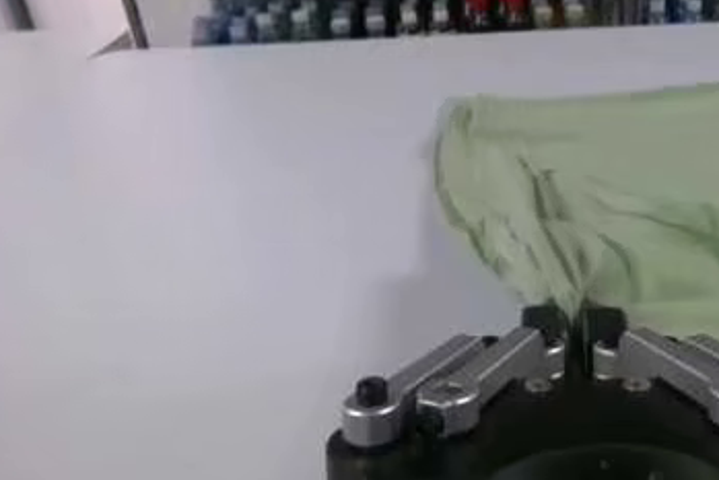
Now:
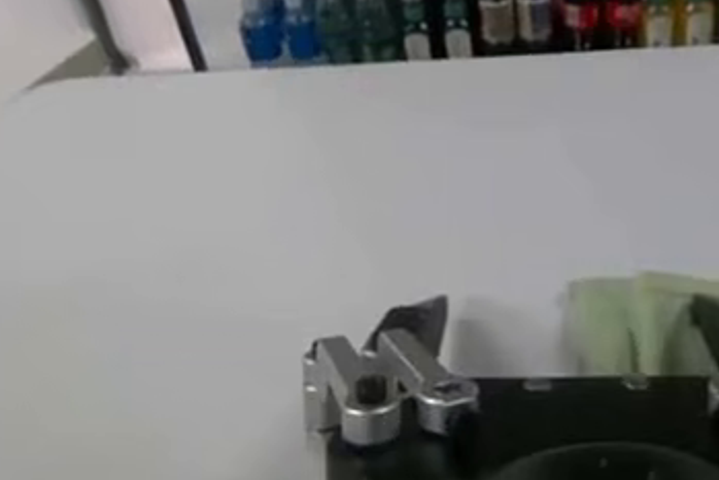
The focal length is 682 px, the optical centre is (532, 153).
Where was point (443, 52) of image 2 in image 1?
hidden
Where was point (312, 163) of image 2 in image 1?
[295, 83]
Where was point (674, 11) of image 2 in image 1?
hidden
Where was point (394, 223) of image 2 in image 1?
[347, 105]
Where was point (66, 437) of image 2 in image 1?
[184, 182]
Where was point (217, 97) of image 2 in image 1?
[226, 56]
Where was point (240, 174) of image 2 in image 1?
[251, 89]
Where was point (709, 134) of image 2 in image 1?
[525, 67]
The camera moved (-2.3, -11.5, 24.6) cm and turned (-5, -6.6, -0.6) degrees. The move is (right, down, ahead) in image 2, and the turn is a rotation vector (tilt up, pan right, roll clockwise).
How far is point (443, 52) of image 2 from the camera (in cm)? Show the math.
Match in image 1: hidden, so can't triangulate
Depth by eye ~ 126.4 cm
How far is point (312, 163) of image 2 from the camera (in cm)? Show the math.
Match in image 1: (295, 83)
Lens distortion: small
With the camera's turn undone = (295, 83) rotated by (5, 6.6, 0.6) degrees = (379, 23)
Shift in y = 23 - 163 = -140 px
Pixels from centre = 23 - 153 = -130 px
Depth = (focal length * move down - pixels from centre * move ahead) / shift = (682 * (-11.5) - (-130) * 24.6) / (-140) = (-7843 - (-3198)) / (-140) = -4645 / (-140) = 33.2 cm
